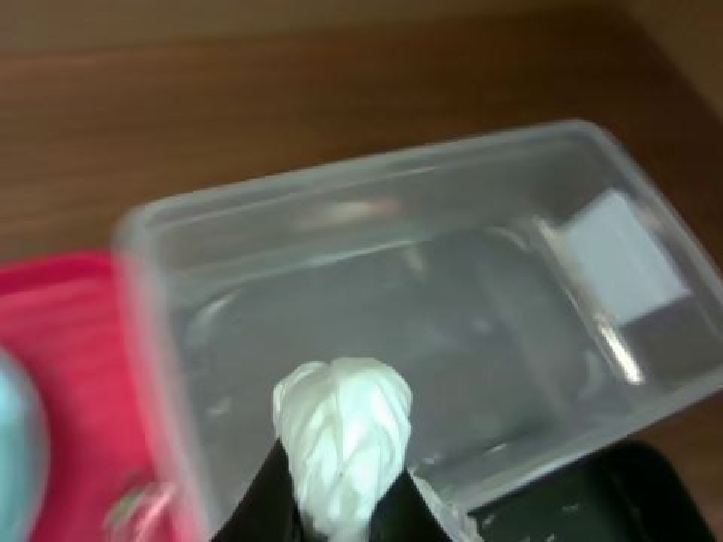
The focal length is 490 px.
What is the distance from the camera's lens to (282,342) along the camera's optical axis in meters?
0.326

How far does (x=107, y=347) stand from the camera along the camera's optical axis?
296 mm

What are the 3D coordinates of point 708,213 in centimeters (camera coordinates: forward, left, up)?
(49.7, -34.1, 5.7)

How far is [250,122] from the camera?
0.414m

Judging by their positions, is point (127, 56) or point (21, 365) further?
point (127, 56)

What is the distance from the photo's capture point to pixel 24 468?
9.80 inches

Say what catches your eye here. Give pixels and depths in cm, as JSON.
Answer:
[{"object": "crumpled white tissue", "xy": [342, 420], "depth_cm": 7.9}]

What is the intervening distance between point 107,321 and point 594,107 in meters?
0.516

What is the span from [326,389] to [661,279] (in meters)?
0.316

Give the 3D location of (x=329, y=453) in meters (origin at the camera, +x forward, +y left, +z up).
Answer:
(0.074, 0.005, -0.028)

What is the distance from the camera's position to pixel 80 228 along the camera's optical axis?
0.333 m

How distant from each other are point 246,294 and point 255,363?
0.049 metres

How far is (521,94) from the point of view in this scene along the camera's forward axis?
51.7cm

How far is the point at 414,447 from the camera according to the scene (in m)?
0.314

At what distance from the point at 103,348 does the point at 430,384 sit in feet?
0.701

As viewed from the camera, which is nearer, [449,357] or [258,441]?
[258,441]

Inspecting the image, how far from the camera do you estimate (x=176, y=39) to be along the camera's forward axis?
0.441 meters

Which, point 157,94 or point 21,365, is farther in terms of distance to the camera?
point 157,94
